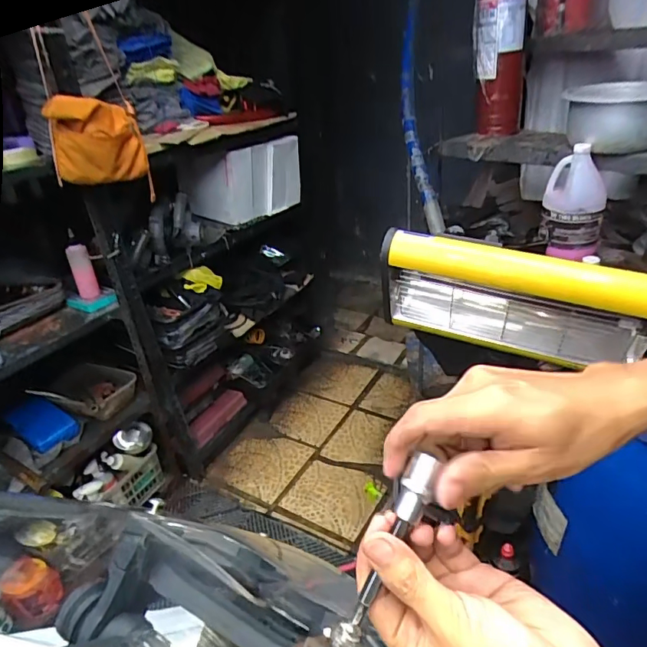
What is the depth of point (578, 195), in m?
1.24
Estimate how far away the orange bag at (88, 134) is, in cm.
116.8
